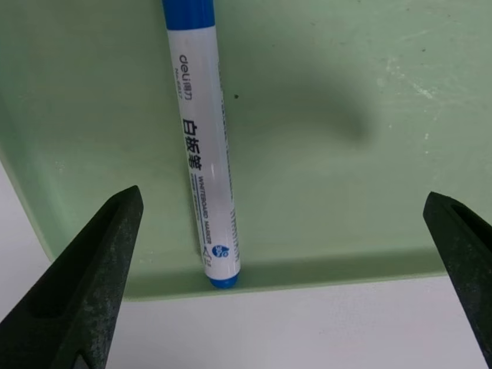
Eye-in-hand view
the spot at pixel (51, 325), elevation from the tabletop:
9.4 centimetres
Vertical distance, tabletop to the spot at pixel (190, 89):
1.7 centimetres
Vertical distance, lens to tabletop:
14.4 centimetres
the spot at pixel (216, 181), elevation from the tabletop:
1.7 centimetres
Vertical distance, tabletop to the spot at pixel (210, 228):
1.7 centimetres
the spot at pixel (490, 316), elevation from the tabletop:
8.3 centimetres
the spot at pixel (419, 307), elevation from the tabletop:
0.0 centimetres
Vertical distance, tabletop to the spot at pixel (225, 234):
1.7 centimetres
